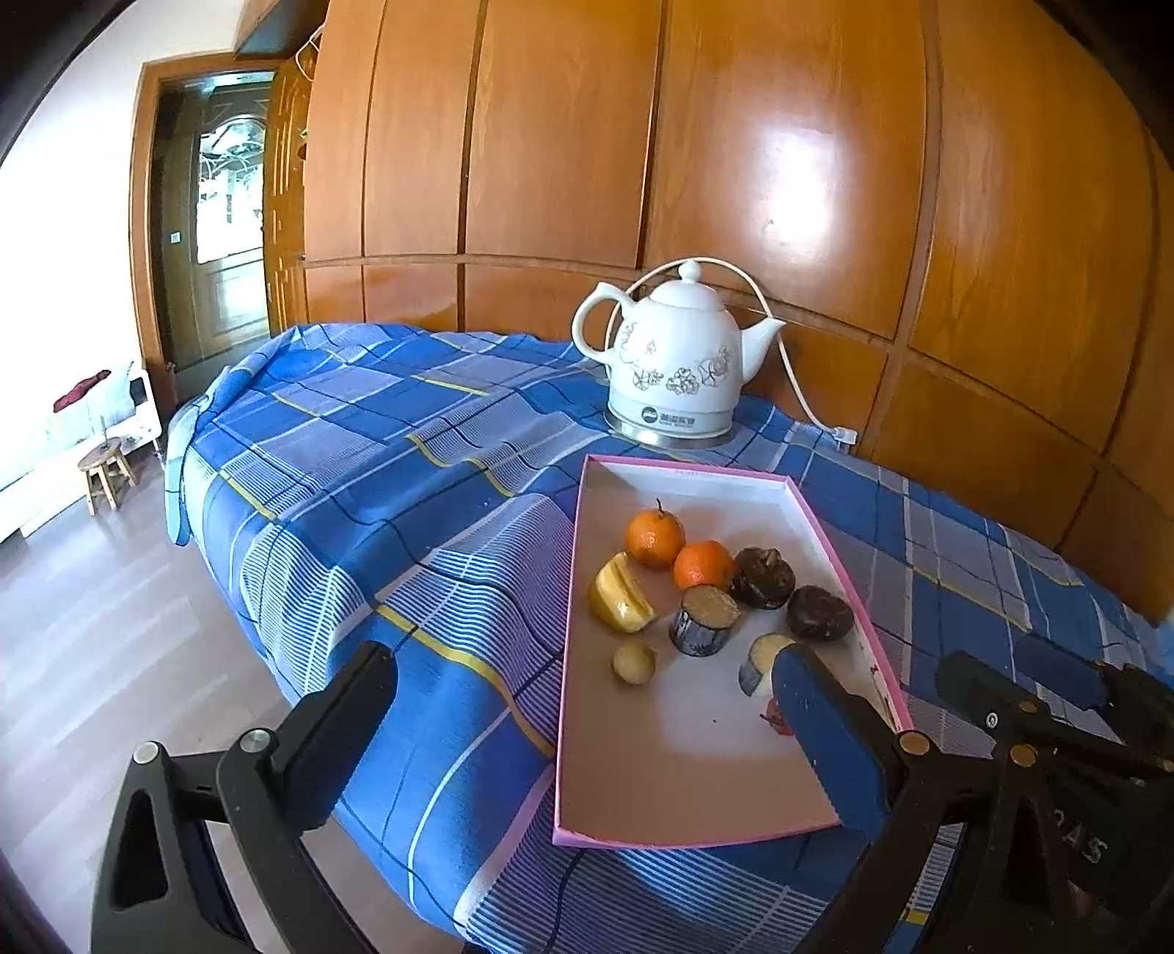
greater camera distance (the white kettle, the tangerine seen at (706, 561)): white kettle
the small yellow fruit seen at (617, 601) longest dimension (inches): 1.6
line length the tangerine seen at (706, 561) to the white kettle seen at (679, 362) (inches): 9.3
